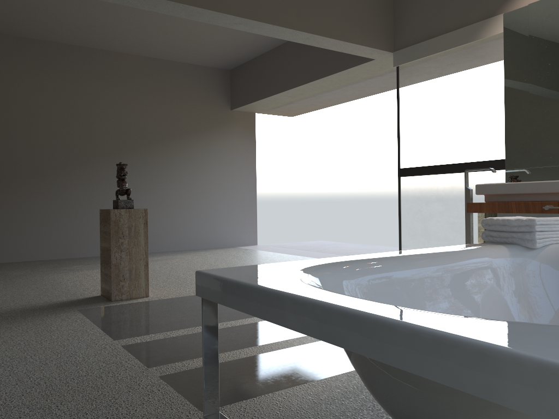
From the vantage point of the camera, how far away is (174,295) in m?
3.87

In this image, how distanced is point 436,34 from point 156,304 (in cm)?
360

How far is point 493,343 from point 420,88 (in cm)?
771

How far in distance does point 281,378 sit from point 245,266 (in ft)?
1.98

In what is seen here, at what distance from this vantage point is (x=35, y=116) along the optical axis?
6.54 m

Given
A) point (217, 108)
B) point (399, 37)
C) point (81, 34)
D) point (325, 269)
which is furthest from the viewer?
point (217, 108)

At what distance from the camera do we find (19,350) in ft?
8.00

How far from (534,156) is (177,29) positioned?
14.9 feet

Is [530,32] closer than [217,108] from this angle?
Yes

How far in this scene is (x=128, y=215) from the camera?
12.2 ft

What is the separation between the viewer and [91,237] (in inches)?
273

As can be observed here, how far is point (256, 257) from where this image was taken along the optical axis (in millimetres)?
6489

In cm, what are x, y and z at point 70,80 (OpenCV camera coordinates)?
(-293, -174, 679)

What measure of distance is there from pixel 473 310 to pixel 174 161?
20.5 ft

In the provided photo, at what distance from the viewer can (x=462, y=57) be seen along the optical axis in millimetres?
10171

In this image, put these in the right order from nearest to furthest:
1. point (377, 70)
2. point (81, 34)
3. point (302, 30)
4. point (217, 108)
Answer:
point (302, 30) → point (377, 70) → point (81, 34) → point (217, 108)

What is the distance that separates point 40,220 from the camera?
6562 mm

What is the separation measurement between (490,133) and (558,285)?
16.0ft

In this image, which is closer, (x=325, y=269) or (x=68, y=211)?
(x=325, y=269)

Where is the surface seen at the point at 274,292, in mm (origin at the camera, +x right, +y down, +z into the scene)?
(-12, 219, 1206)

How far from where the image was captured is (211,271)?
1.57m

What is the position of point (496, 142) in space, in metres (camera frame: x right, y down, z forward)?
(2.97, -0.85, 6.62)

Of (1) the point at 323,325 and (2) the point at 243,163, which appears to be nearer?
(1) the point at 323,325
